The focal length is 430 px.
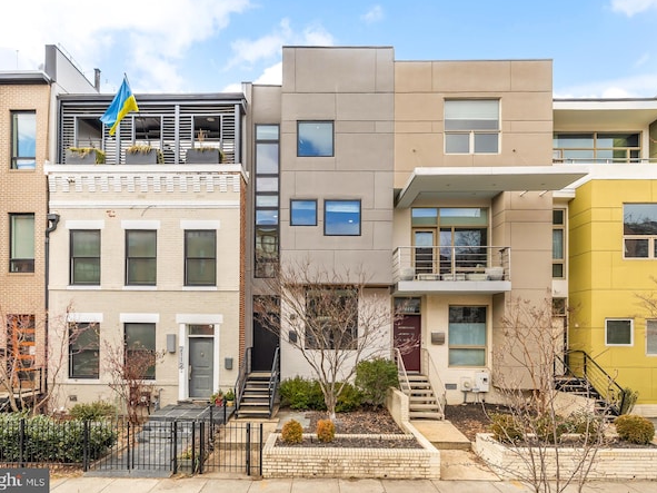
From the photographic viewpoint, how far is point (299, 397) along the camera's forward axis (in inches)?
507

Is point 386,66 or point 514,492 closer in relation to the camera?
point 514,492

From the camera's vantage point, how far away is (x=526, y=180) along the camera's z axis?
12.4 m

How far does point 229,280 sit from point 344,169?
5057 mm

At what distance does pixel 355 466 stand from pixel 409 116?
10.4 m

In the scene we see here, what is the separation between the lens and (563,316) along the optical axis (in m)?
14.6

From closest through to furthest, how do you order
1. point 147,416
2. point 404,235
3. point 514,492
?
point 514,492
point 147,416
point 404,235

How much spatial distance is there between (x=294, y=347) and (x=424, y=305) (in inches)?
182

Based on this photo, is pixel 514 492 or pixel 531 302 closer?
pixel 514 492

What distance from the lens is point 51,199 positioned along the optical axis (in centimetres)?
1332

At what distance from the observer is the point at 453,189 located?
1358 cm

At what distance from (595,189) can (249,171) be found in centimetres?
1115

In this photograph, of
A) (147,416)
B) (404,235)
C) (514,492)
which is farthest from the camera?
(404,235)

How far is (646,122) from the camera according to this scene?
15933 millimetres

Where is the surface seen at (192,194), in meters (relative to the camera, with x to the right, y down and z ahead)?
(-4.22, -1.63, 13.29)

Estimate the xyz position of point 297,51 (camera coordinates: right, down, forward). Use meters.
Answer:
(-1.01, -6.32, 13.88)

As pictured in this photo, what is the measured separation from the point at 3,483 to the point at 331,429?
6.21 meters

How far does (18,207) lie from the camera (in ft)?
44.0

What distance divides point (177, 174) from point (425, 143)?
26.1ft

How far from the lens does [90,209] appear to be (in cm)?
1330

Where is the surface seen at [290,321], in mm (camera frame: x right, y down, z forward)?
(-1151, 2261, 13012)

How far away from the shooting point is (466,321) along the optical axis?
14.5 meters

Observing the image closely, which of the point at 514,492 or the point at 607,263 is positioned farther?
the point at 607,263
